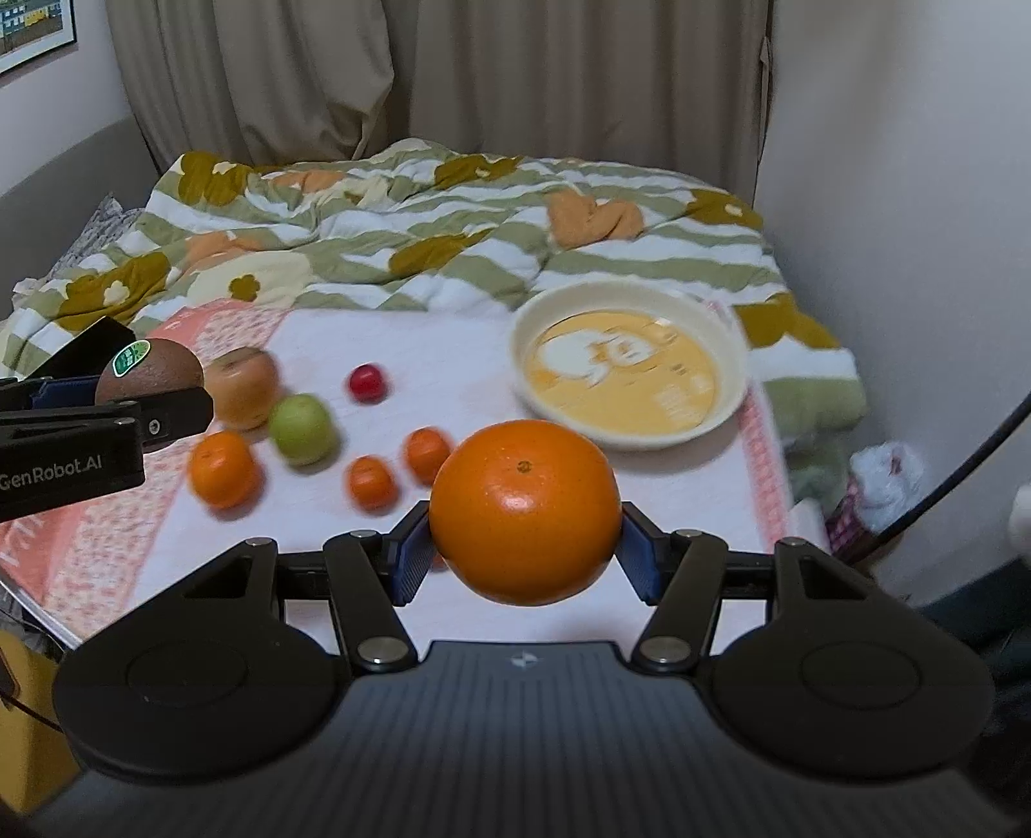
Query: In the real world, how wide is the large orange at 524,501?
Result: 49mm
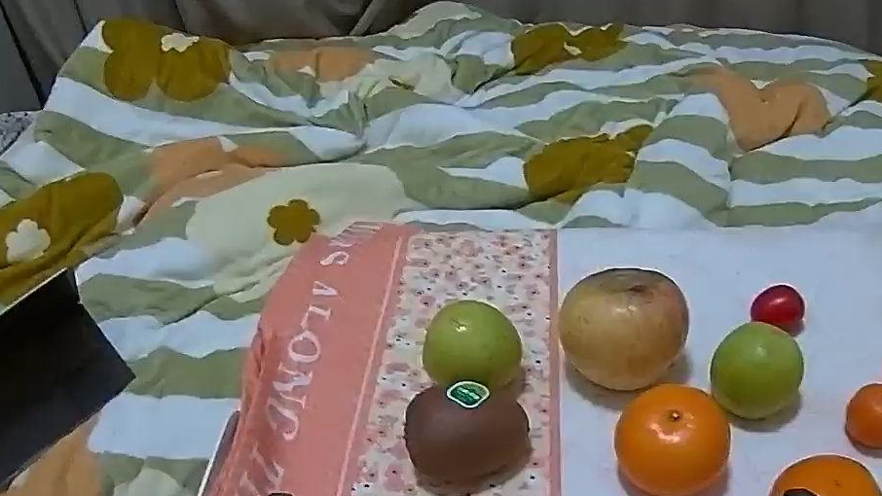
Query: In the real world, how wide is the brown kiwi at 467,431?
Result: 63mm
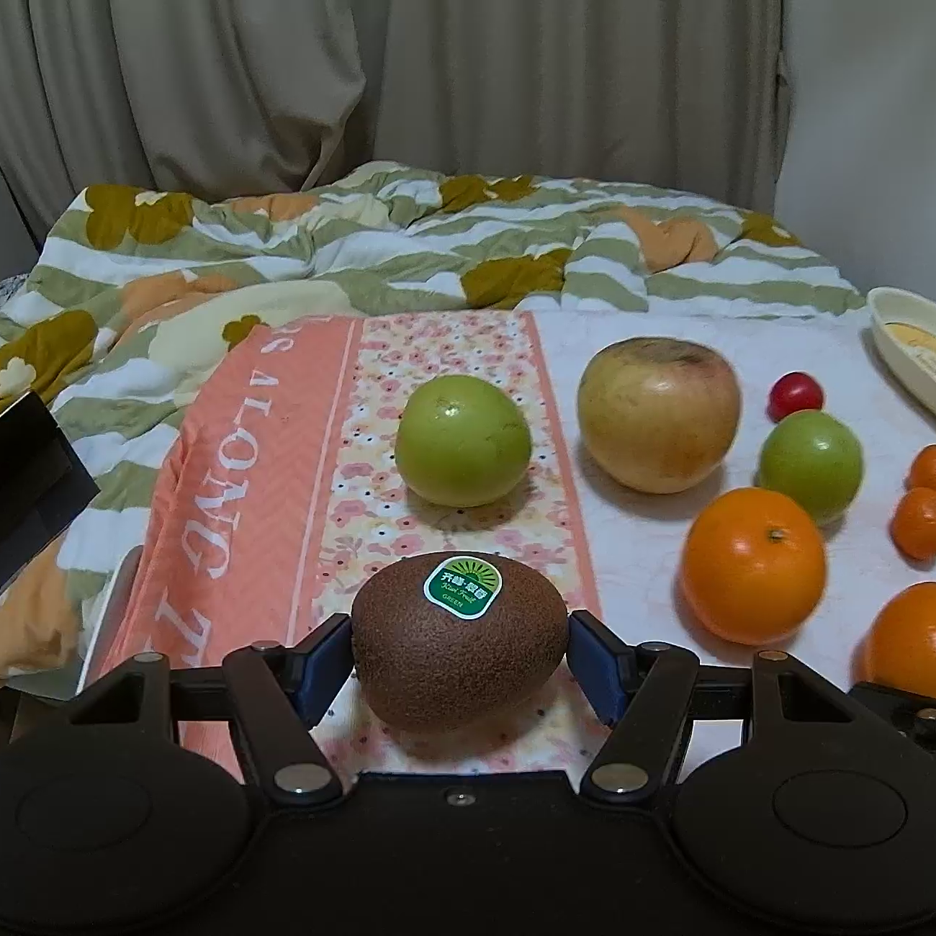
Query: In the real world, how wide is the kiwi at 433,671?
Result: 57mm
